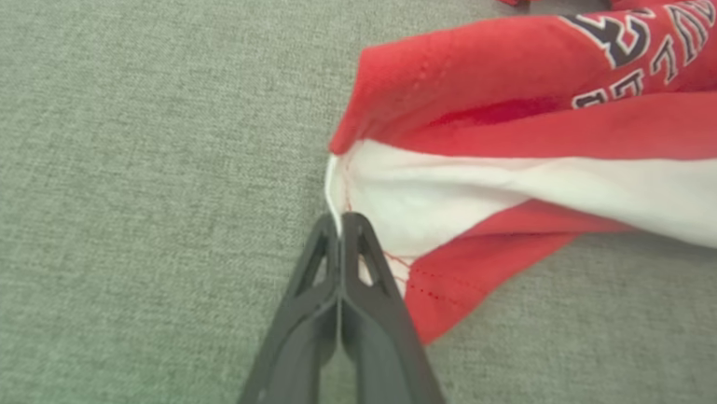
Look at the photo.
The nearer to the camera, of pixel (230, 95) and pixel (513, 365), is pixel (513, 365).
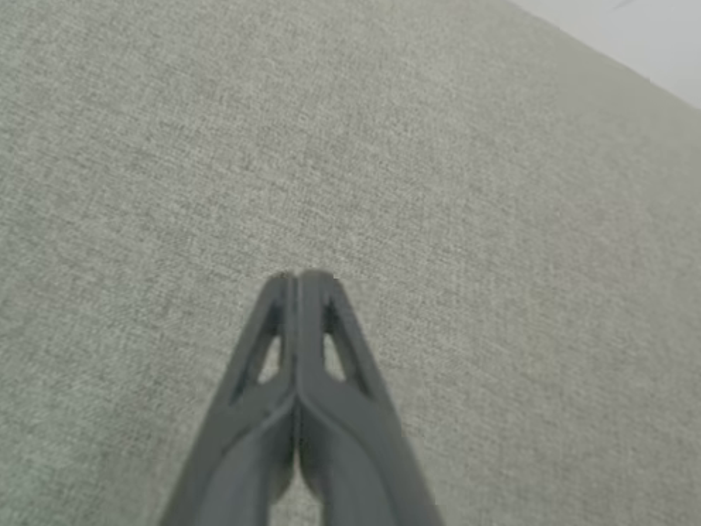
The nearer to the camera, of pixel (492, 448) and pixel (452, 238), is pixel (492, 448).
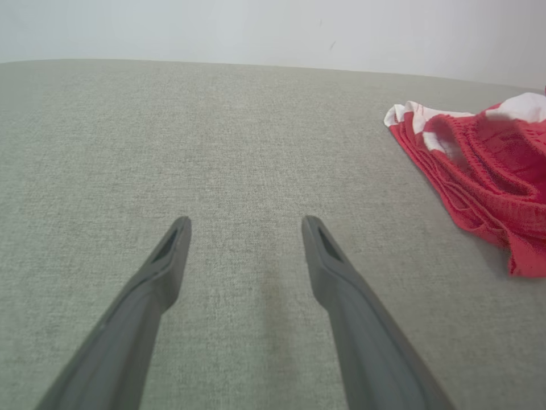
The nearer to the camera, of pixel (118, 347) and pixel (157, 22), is pixel (118, 347).
